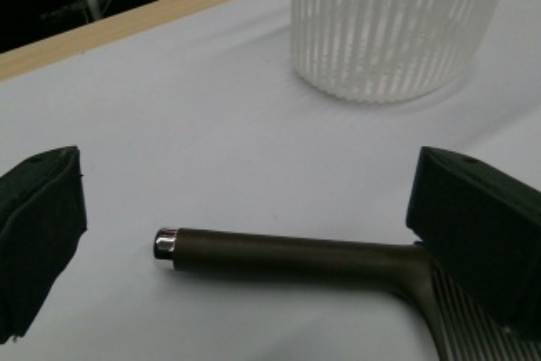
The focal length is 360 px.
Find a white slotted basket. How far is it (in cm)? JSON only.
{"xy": [390, 17], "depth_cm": 18.2}
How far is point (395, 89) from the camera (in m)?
0.217
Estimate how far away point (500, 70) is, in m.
0.241
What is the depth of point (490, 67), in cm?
24.5
